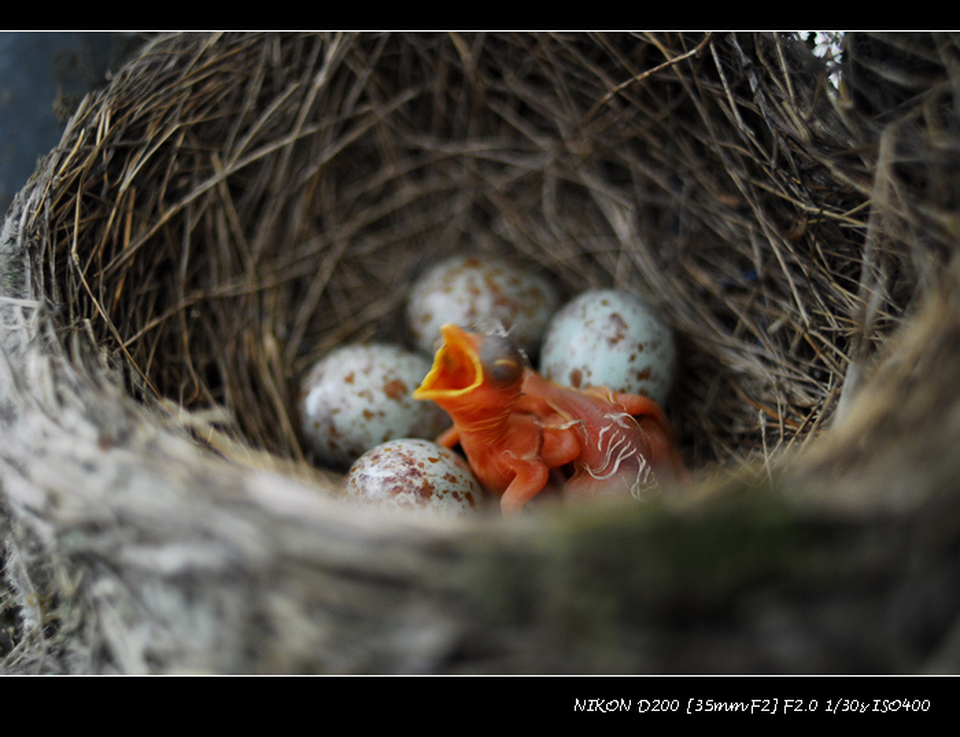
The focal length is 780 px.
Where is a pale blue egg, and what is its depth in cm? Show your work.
Pixel: (610, 345)
Edge pixels: (546, 331), (675, 358)
Size in pixels = √((675 − 546)² + (358 − 331)²) = 132 px
Physical size ≈ 2.1 cm
Distance from the camera = focal length × physical size ÷ size in pixels = 780 × 2.1 ÷ 132 = 12.4 cm
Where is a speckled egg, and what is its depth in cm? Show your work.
Pixel: (482, 301)
Edge pixels: (409, 299), (558, 301)
Size in pixels = √((558 − 409)² + (301 − 299)²) = 149 px
Physical size ≈ 2.7 cm
Distance from the camera = focal length × physical size ÷ size in pixels = 780 × 2.7 ÷ 149 = 14.1 cm
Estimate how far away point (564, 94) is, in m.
0.144
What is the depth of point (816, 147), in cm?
11.1
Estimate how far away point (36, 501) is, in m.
0.090
